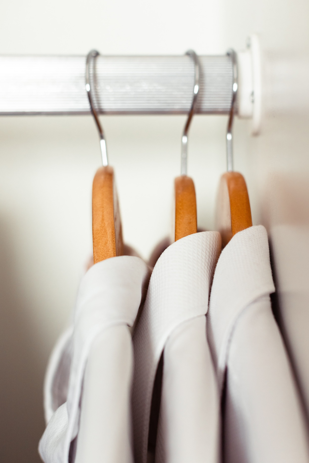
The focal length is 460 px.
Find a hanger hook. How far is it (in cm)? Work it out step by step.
Location: (192, 110)
Endpoints: (182, 174), (194, 52)
Size in pixels = √((194 - 182)² + (174 - 52)²) = 123 px
Real size ≈ 7.1 cm
Distance from the camera = focal length · real size / size in pixels = 460 · 7.1 / 123 = 26.6 cm
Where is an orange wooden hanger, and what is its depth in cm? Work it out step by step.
Location: (104, 194)
Endpoints: (91, 50), (108, 257)
Size in pixels = √((108 - 91)² + (257 - 50)²) = 208 px
Real size ≈ 10.9 cm
Distance from the camera = focal length · real size / size in pixels = 460 · 10.9 / 208 = 24.1 cm
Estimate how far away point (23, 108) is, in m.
0.262
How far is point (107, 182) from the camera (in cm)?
24.9
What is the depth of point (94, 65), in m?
0.255
